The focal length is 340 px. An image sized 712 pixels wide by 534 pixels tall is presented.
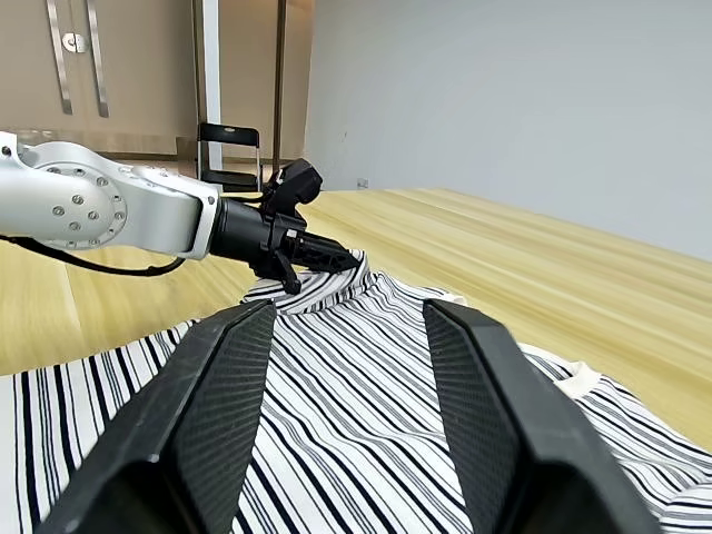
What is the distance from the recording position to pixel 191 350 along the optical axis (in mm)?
70

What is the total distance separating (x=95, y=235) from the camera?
227 millimetres

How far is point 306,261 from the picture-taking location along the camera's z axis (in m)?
0.311

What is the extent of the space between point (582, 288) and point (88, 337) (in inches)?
22.96

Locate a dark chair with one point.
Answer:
(228, 149)

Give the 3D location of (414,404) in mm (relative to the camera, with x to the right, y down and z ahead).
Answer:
(43, 85, 243)

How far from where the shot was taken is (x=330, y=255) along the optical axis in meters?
0.319

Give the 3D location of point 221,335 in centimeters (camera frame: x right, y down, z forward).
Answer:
(-2.9, 1.1, 7.4)

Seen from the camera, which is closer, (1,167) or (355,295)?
(1,167)

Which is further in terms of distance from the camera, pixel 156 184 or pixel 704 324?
pixel 704 324

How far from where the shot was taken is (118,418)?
57 mm

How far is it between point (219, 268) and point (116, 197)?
17.9cm

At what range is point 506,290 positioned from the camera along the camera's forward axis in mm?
447

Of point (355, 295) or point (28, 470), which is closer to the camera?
point (28, 470)

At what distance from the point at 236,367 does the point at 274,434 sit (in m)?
0.150

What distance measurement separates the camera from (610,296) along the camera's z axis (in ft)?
1.552

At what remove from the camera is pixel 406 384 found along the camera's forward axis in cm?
26.1

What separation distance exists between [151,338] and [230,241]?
0.324ft

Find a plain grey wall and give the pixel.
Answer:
[500, 88]
